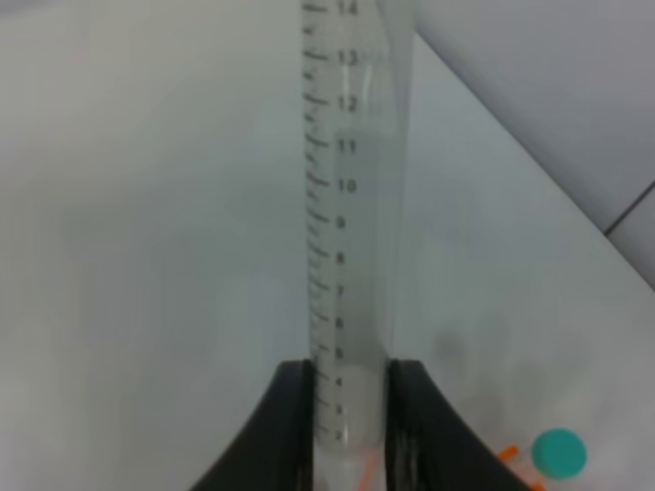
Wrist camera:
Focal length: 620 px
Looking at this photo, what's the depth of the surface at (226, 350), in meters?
0.391

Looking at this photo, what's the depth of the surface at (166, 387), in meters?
0.375

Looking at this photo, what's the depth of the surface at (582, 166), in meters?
0.474

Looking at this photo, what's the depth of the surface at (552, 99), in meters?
0.467

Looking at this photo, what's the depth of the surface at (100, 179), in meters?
0.441

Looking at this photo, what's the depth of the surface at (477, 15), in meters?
0.495

